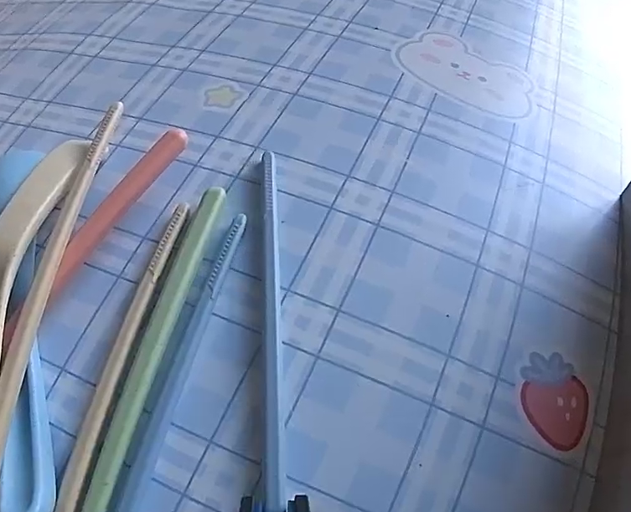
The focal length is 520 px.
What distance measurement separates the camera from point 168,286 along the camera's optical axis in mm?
149

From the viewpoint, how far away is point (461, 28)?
0.246 meters

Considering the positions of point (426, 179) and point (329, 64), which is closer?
point (426, 179)

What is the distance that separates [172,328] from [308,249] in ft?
0.163

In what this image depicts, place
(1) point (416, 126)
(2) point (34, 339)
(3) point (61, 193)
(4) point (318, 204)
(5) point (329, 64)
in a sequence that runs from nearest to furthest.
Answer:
1. (2) point (34, 339)
2. (3) point (61, 193)
3. (4) point (318, 204)
4. (1) point (416, 126)
5. (5) point (329, 64)

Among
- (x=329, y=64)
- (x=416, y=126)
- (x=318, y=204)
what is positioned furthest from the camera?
(x=329, y=64)

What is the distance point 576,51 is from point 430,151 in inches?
5.62

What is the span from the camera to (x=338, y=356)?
145mm

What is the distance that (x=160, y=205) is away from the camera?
0.568 ft

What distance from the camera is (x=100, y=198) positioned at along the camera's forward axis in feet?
0.574

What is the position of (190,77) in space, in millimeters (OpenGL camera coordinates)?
(-52, 81, -213)

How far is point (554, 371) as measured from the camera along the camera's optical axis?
0.479 feet

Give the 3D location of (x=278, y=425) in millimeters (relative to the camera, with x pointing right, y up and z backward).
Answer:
(-10, -45, -132)

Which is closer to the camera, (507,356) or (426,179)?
(507,356)

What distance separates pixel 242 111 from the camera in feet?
0.655

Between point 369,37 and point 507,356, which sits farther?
point 369,37

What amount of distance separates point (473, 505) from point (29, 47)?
0.960 feet

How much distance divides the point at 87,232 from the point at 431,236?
11.0 cm

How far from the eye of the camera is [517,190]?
184 mm

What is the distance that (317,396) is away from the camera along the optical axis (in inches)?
5.44

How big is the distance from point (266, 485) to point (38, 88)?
0.683ft

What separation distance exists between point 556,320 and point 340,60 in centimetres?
14.2

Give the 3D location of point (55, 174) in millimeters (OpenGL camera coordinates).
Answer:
(-84, 31, -154)
